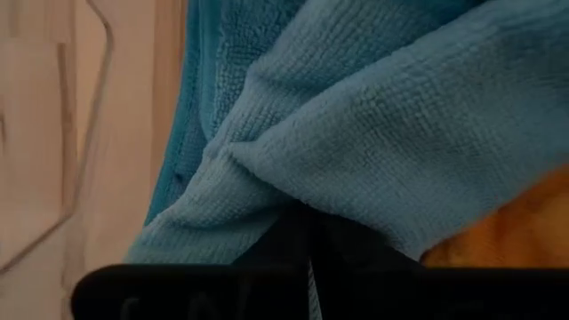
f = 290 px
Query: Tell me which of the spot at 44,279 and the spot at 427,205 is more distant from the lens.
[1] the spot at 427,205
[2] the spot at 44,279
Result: [2]
